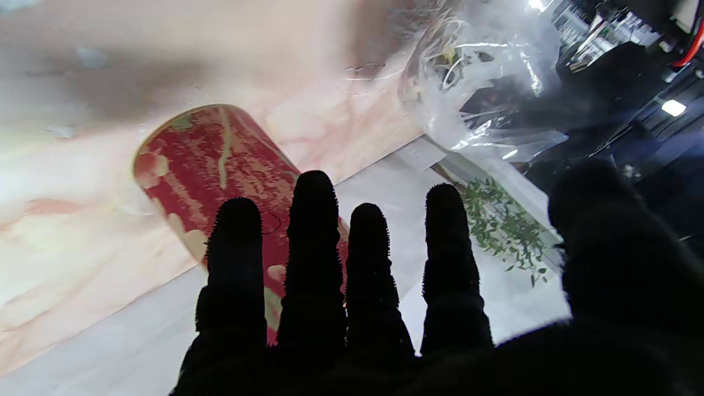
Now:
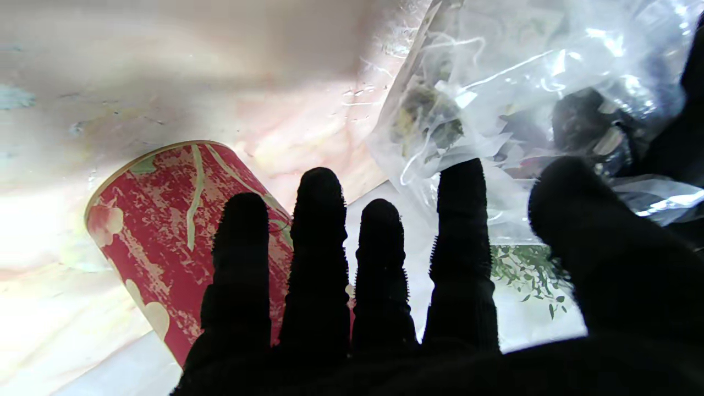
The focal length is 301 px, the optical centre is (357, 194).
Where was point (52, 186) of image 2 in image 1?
[114, 134]
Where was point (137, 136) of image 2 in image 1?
[178, 97]
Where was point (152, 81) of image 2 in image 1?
[194, 51]
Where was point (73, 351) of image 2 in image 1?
[110, 287]
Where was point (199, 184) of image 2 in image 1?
[227, 139]
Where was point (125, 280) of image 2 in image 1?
[168, 214]
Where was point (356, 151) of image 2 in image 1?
[356, 124]
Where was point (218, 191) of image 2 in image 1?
[243, 145]
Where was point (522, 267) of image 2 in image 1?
[509, 241]
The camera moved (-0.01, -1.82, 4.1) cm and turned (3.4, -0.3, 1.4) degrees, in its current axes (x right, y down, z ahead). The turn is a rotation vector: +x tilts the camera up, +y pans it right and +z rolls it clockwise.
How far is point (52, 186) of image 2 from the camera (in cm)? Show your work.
In image 1: (114, 134)
Lens distortion: small
With the camera's turn undone = (114, 134) rotated by (-3.4, 0.3, -1.4) degrees = (118, 158)
Disparity in x = 118 - 52 = 66 px
Pixels from centre = 118 - 357 = -239 px
Depth = (focal length * move right - pixels from centre * move ahead) / disparity = (301 * (-0.01) - (-239) * 4.1) / 66 = (-3.01 - (-979.9)) / 66 = 976.89 / 66 = 14.8 cm
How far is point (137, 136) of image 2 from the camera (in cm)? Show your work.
In image 1: (178, 97)
Lens distortion: small
With the camera's turn undone = (178, 97) rotated by (-3.4, 0.3, -1.4) degrees = (181, 121)
Disparity in x = 181 - 137 = 44 px
Pixels from centre = 181 - 357 = -176 px
Depth = (focal length * move right - pixels from centre * move ahead) / disparity = (301 * (-0.01) - (-176) * 4.1) / 44 = (-3.01 - (-721.6)) / 44 = 718.59 / 44 = 16.3 cm
